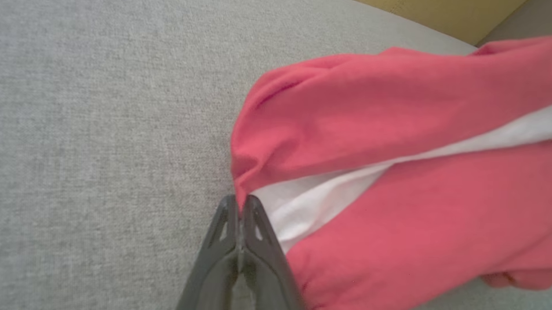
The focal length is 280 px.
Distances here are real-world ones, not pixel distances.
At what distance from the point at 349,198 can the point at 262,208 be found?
0.109 feet

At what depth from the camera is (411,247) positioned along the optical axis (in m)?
0.093

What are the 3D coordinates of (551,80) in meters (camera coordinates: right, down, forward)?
(0.086, -0.023, 0.098)

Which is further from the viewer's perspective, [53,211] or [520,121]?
[520,121]

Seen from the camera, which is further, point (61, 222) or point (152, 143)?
point (152, 143)

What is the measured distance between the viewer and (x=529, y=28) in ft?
2.102

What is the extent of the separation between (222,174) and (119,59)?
0.076 metres

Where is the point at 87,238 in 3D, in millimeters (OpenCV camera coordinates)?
(-62, 28, 85)

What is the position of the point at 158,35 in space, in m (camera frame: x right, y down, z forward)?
(-0.064, -0.066, 0.153)

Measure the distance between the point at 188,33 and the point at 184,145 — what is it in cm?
8.0

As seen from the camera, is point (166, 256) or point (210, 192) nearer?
point (166, 256)

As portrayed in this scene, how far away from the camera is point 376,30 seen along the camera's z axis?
0.993 ft

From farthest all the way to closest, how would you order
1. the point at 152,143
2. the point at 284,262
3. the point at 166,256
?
1. the point at 152,143
2. the point at 166,256
3. the point at 284,262

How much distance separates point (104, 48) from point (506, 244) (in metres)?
0.183

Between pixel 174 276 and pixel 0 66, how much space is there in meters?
0.111

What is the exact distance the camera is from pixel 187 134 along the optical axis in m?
0.124

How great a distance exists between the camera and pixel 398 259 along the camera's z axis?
0.295 feet

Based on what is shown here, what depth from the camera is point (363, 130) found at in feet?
0.330

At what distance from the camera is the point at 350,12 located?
1.016 feet

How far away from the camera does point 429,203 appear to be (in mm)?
102

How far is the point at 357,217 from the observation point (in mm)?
101

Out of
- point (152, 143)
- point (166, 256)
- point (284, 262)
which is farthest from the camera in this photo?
point (152, 143)

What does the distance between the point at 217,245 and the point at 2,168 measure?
80 millimetres
